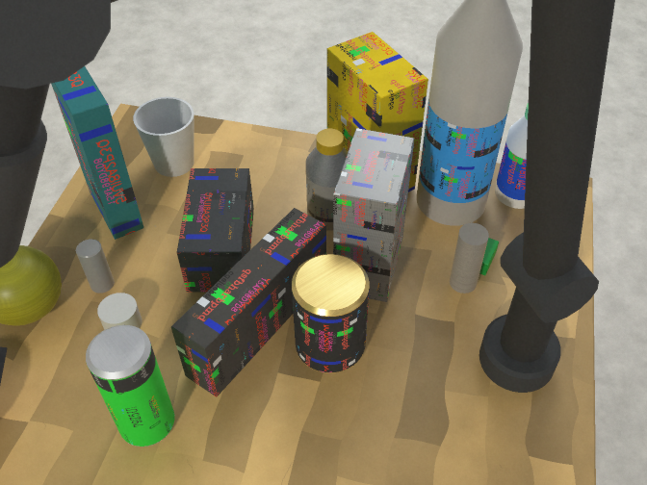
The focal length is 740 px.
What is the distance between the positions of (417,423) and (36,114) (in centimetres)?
51.8

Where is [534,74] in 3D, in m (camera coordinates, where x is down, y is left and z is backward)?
(-0.105, -0.132, -0.453)

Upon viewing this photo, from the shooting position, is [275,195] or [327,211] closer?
[327,211]

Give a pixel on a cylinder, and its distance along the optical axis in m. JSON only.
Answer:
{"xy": [94, 266], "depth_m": 0.792}

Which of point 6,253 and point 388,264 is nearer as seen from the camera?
point 6,253

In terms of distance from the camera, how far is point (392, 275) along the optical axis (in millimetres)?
818

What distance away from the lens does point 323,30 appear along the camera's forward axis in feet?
7.589

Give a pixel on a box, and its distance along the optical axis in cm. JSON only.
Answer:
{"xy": [98, 151], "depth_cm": 78.0}

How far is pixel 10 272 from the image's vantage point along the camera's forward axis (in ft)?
2.464

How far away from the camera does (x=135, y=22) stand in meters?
2.337

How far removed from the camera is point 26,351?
78.0 centimetres

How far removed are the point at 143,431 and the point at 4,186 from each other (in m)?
0.420

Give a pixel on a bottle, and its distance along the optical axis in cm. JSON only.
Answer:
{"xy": [324, 174], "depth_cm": 81.9}

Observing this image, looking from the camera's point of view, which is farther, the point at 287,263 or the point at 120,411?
the point at 287,263

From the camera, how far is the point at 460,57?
715mm

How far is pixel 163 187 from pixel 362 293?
0.361 m

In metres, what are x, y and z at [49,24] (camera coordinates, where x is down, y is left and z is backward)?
(-0.076, 0.095, -0.261)

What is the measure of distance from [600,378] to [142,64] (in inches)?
60.36

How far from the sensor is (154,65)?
219.3cm

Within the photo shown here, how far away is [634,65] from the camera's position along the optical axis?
7.204 ft
